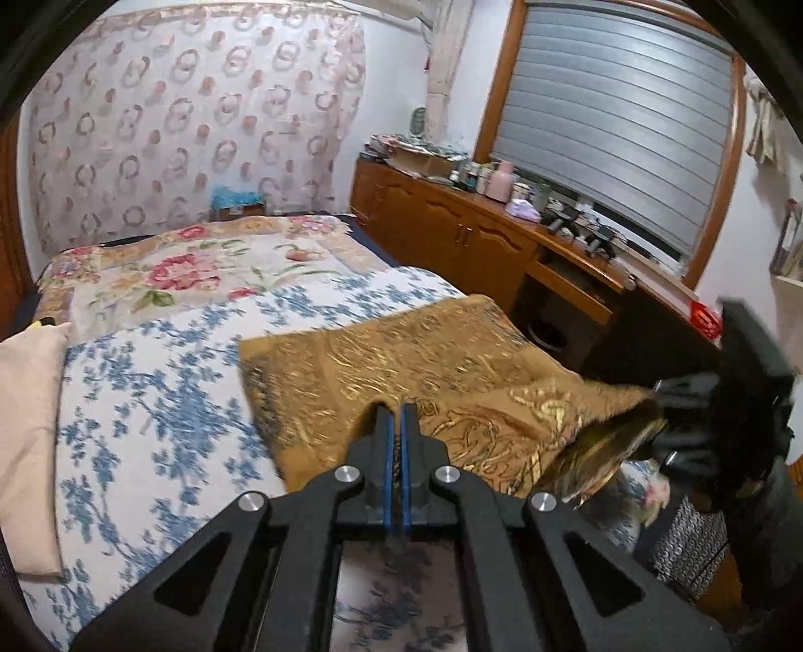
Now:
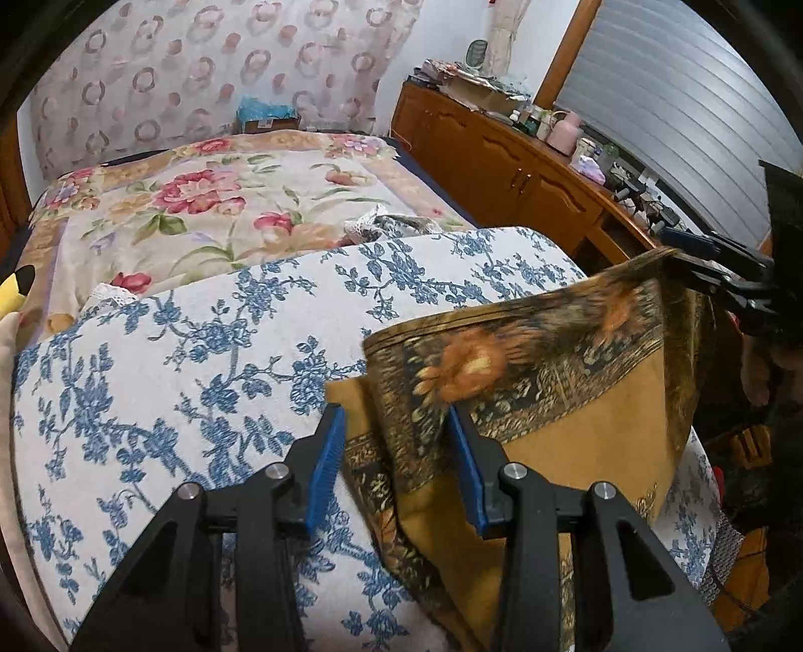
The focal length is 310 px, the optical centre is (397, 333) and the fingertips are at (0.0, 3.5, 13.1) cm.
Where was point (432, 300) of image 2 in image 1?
[312, 316]
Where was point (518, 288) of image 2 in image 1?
[382, 305]
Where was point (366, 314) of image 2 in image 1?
[269, 324]
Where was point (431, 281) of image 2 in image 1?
[314, 306]
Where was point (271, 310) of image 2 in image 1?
[220, 324]
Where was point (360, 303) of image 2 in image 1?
[267, 319]
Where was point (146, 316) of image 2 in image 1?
[154, 328]
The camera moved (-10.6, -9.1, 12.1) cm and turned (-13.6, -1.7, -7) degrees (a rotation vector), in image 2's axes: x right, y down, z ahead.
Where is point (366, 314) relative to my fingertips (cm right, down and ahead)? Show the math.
Same point in image 1: (269, 324)
Lens distortion: too large to triangulate
Depth by eye ≈ 19.1 cm
Right of the camera = (x − centre x) × depth / focal length = (366 − 397) × 19.1 / 310 = -1.9 cm
Down from the camera = (y − centre y) × depth / focal length = (314 − 333) × 19.1 / 310 = -1.2 cm
Offset = (right, down, depth) − fingertips = (-1.9, -1.2, 19.1) − (0.0, 3.5, 13.1) = (-1.9, -4.7, 6.0) cm
Is that point where the fingertips would close? no
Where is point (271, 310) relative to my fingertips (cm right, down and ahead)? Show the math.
Same point in image 1: (220, 324)
Lens distortion: too large to triangulate
Depth by eye ≈ 17.2 cm
Right of the camera ≈ -7.5 cm
Down from the camera ≈ -1.4 cm
Offset = (right, down, depth) − fingertips = (-7.5, -1.4, 17.2) − (0.0, 3.5, 13.1) = (-7.5, -4.9, 4.1) cm
Is that point where the fingertips would close? no
